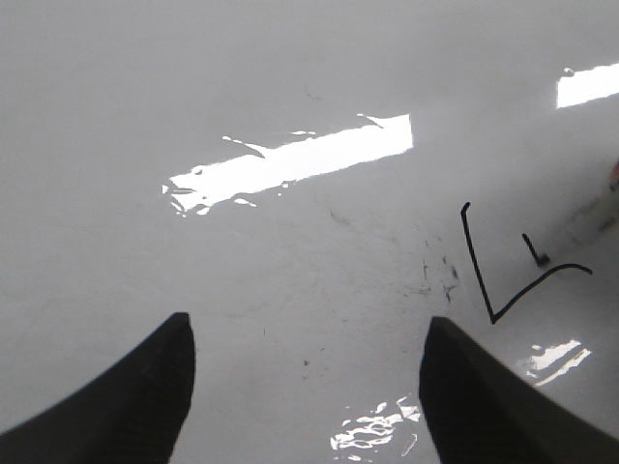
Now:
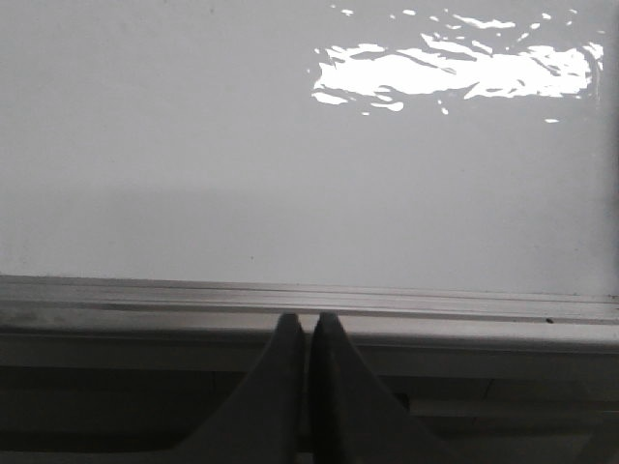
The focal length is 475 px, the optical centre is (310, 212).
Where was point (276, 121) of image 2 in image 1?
out of view
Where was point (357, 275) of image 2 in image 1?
out of view
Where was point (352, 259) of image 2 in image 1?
out of view
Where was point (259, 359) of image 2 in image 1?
on the gripper
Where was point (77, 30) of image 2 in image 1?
out of view
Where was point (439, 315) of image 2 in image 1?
out of view
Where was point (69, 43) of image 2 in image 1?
out of view
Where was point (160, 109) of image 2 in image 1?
out of view
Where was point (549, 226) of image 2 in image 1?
out of view
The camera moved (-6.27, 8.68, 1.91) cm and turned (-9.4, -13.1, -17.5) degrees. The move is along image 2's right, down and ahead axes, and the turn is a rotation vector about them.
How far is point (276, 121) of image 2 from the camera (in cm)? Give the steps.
Same point in image 1: out of view, so can't triangulate
Depth ≈ 18.8 cm
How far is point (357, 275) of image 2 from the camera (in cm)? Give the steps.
Same point in image 1: out of view, so can't triangulate
Depth ≈ 17.9 cm
